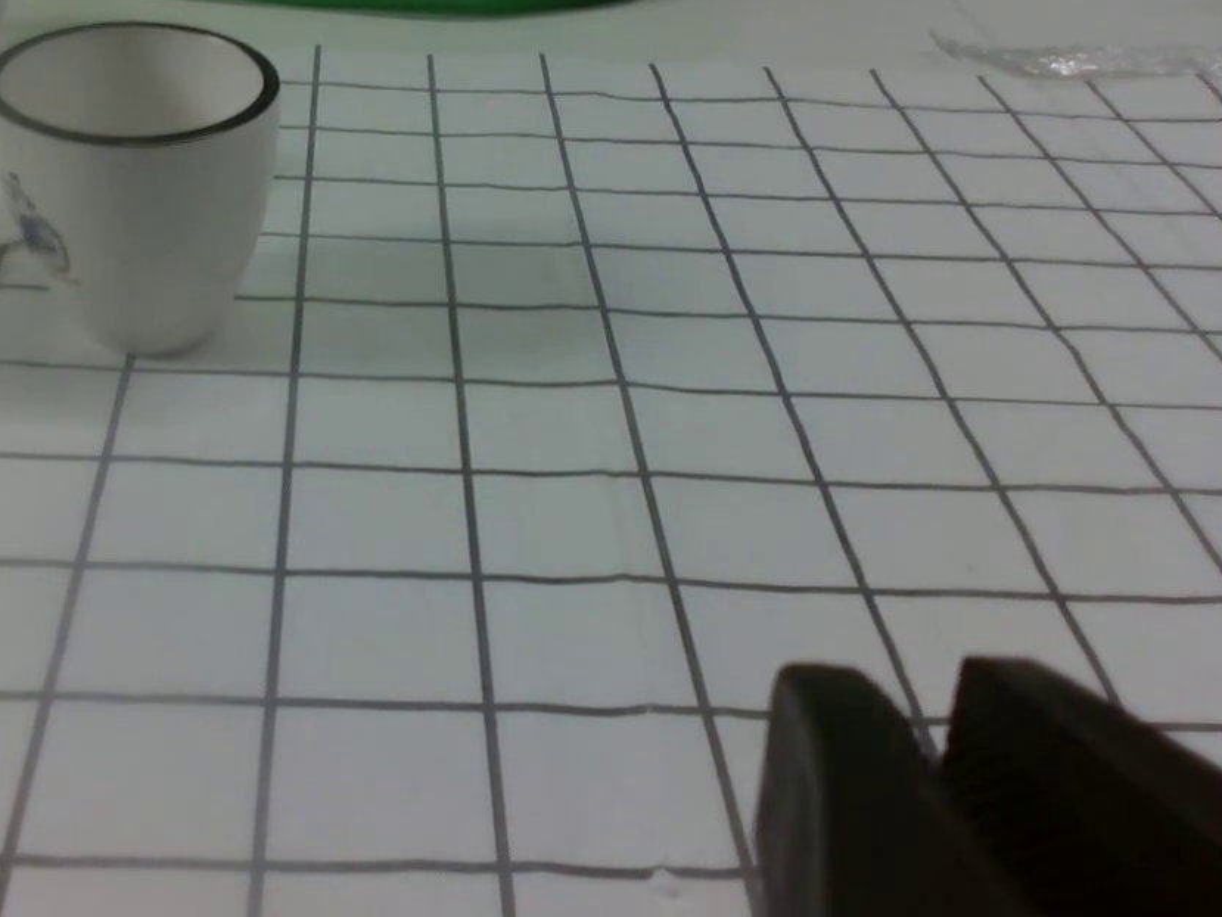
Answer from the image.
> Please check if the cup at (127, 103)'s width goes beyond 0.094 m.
no
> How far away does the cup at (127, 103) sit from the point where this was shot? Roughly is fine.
I'd estimate 40 cm.
